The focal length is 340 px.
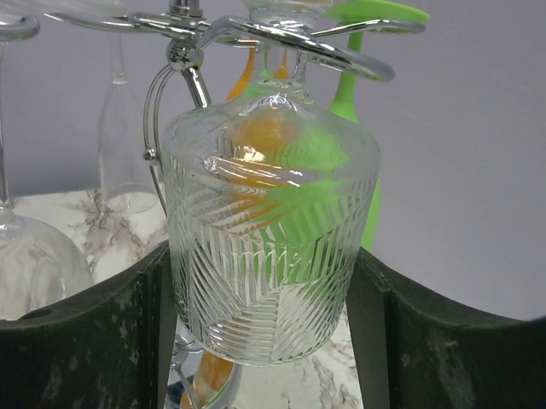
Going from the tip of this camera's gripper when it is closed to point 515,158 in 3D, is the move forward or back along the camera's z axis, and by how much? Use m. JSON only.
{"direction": "forward", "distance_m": 0.190}

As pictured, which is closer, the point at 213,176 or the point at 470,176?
the point at 213,176

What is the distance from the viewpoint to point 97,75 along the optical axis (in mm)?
516

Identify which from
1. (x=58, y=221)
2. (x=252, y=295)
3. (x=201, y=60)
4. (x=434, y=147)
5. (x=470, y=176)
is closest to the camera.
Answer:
(x=252, y=295)

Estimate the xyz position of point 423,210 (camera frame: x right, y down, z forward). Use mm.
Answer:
(198, 5, 445)

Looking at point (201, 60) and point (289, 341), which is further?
point (201, 60)

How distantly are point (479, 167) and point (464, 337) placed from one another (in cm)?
38.8

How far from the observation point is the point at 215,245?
87mm

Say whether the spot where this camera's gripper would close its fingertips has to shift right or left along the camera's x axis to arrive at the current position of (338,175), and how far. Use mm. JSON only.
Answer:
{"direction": "right", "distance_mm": 21}

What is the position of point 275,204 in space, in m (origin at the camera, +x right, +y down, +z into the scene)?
(0.000, -0.001, 0.080)

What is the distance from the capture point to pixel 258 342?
101mm

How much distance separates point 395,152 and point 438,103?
89 millimetres

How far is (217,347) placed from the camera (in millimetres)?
104

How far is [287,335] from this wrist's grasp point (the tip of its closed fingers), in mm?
52

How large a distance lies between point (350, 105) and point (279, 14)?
0.135 m

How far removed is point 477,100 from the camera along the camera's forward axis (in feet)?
1.189

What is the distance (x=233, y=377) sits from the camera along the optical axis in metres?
0.336

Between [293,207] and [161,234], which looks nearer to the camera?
[293,207]

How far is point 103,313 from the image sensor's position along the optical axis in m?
0.074

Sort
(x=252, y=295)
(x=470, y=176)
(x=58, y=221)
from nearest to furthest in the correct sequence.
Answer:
(x=252, y=295) → (x=470, y=176) → (x=58, y=221)

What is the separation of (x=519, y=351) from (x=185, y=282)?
0.085 meters

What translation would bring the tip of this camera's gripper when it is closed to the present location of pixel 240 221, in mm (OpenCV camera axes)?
(-3, -16, -67)

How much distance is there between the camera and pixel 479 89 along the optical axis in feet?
1.177

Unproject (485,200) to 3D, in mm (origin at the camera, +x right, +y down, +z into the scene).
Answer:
(235, -7, 372)

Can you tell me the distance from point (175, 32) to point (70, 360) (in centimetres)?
15.7

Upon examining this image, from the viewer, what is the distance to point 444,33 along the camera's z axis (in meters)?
0.382

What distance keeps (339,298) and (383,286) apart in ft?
0.082
